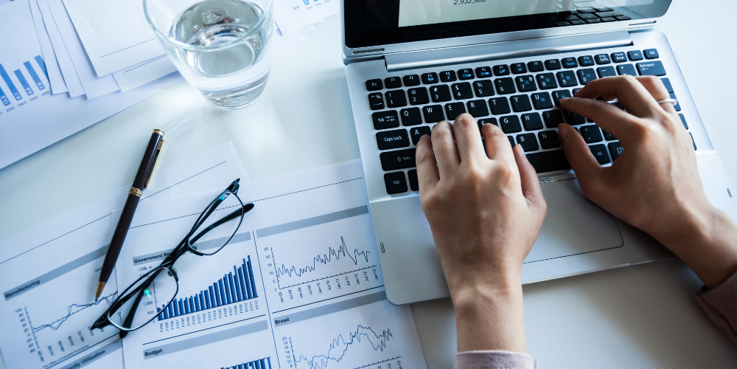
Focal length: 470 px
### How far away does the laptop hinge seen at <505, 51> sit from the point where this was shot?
16.6 in

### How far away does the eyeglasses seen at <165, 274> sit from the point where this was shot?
14.3 in

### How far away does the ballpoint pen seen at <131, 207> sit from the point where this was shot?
14.5 in

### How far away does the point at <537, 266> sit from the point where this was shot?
14.1 in

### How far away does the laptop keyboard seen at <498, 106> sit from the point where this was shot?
15.8 in

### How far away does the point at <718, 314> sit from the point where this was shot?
13.9 in

